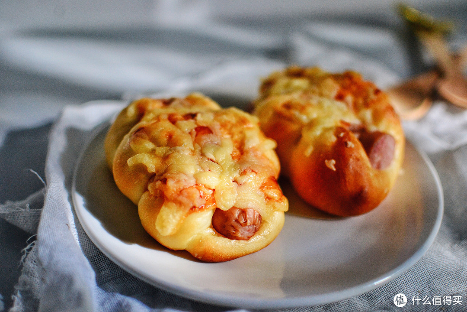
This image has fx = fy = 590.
Input: From the camera, how far is the baked bread roll at pixel (198, 176)? In cm, please. No need to be exact.
Output: Approx. 27cm
Input: What's the camera's distance to the spot at pixel (138, 147)? In cm, please. No need to be exact.
Output: Approx. 28cm
Input: What's the camera's distance to the spot at pixel (275, 109)? In cm, please. No need to be exact.
Output: Approx. 33cm
Input: how far is the baked bread roll at pixel (198, 176) from the spot at pixel (138, 147) in real life
In cm, please. No need to be exact.
Output: Approx. 4cm
Input: Can you measure the spot at pixel (275, 109) to the spot at pixel (202, 212)? In cm, please. No need to be exact.
Output: Approx. 9cm
Input: Can you tell how far the spot at pixel (344, 246) is from the camera? In cm, please. No need to be exact.
Output: Approx. 29cm
